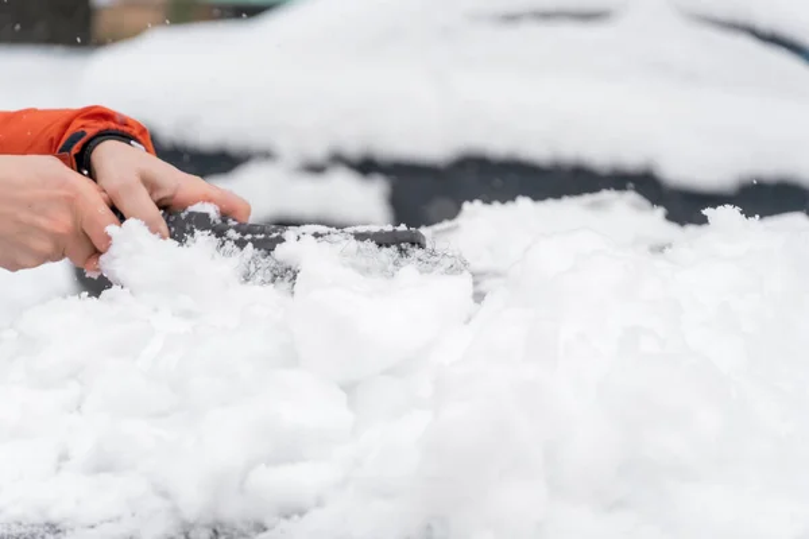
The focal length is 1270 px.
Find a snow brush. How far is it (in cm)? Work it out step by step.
Pixel: (270, 237)
Edge pixels: (78, 270), (467, 264)
Size in pixels = √((467 - 78)² + (270 - 264)²) = 389 px
Physical size ≈ 33.1 cm
Depth = focal length × physical size / size in pixels = 1270 × 33.1 / 389 = 108.1 cm
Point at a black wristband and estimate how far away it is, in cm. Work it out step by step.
Pixel: (95, 143)
Edge pixels: (76, 163), (128, 134)
Size in pixels = √((128 - 76)² + (163 - 134)²) = 60 px
Physical size ≈ 6.3 cm
Depth = focal length × physical size / size in pixels = 1270 × 6.3 / 60 = 133.3 cm
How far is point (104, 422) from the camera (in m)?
0.90
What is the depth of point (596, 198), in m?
1.60
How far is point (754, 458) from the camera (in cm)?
86.0
